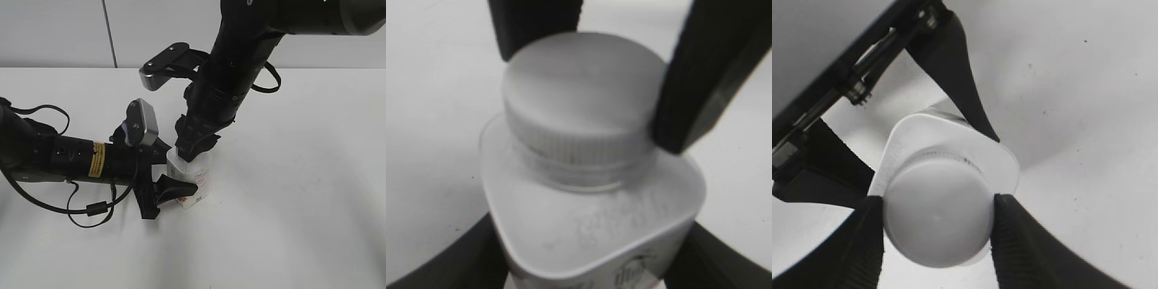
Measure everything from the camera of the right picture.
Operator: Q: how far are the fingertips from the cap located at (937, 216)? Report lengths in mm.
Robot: roughly 7 mm
